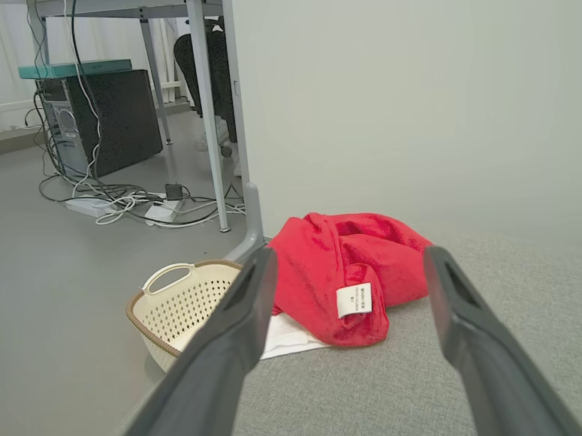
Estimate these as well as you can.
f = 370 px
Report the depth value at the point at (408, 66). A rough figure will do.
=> 731 mm.
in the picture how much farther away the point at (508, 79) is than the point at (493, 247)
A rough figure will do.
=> 214 mm.
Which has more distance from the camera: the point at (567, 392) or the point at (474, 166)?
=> The point at (474, 166).
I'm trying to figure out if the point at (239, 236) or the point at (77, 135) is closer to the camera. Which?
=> The point at (239, 236).
